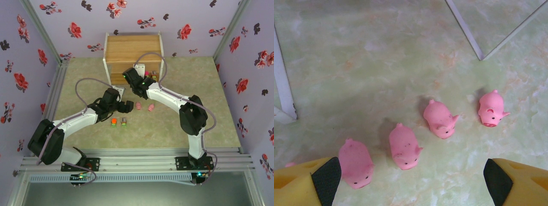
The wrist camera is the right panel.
the white shelf leg at (285, 85) side relative to gripper (left/right) = left
the white shelf leg at (285, 85) range from camera = 19 centimeters
